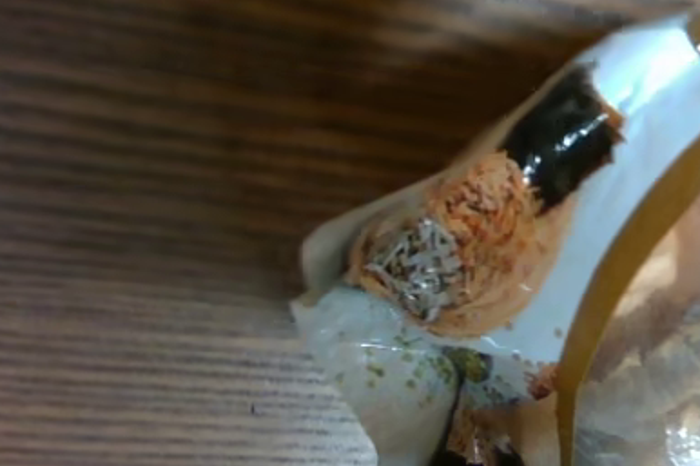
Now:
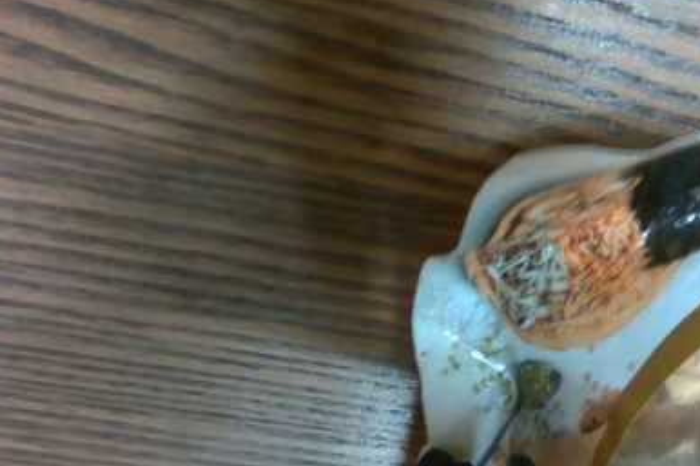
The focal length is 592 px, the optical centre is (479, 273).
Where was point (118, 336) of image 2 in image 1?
out of view
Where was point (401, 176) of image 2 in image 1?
out of view
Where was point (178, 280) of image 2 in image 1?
[4, 143]
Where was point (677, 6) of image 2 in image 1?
out of view
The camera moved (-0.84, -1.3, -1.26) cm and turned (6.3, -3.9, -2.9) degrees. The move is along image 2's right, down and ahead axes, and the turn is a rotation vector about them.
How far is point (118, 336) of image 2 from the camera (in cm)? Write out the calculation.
In image 1: out of view, so can't triangulate
Depth by eye ~ 10.2 cm
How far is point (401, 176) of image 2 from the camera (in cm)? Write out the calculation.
In image 1: out of view, so can't triangulate
Depth by eye ~ 9.5 cm
